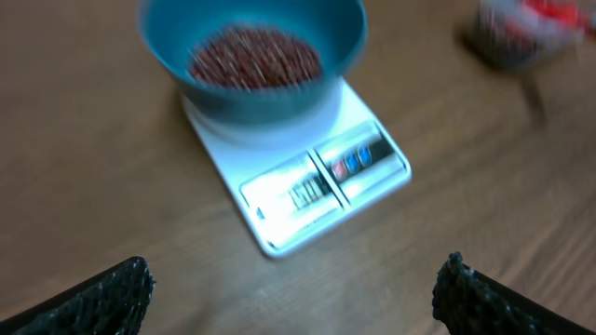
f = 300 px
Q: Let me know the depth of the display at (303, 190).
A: 252 millimeters from the camera.
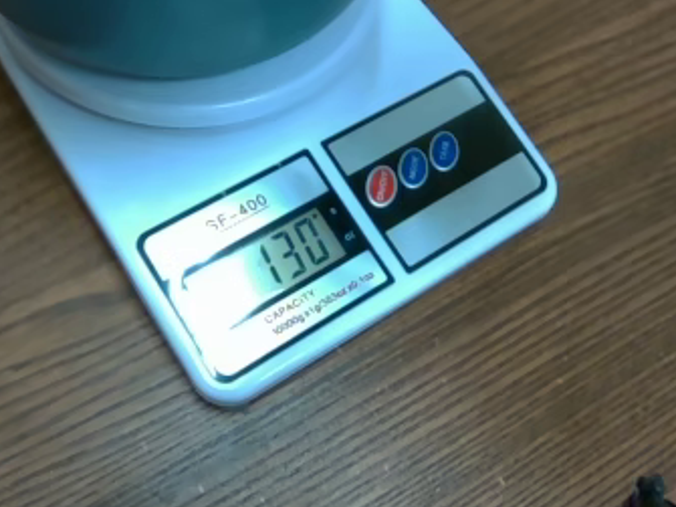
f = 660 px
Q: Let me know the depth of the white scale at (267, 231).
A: 220 millimeters from the camera.
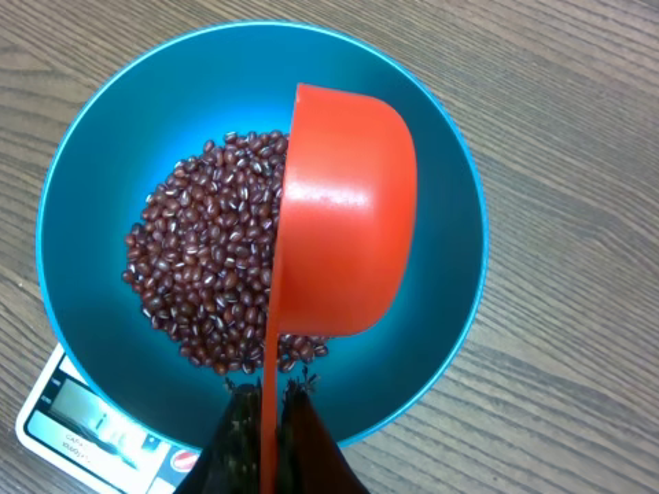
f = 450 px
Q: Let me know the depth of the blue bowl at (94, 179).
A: 176 millimeters from the camera.
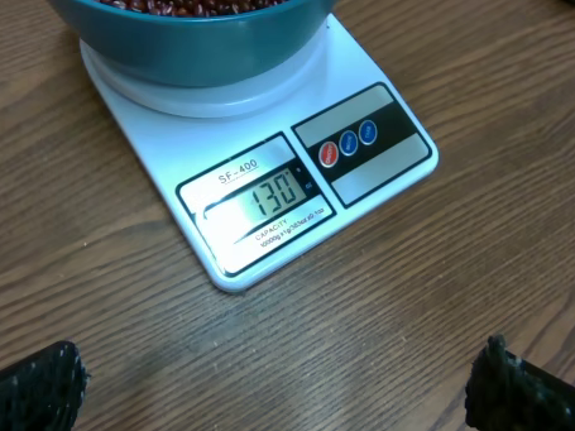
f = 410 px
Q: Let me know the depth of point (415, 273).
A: 231 millimeters from the camera.
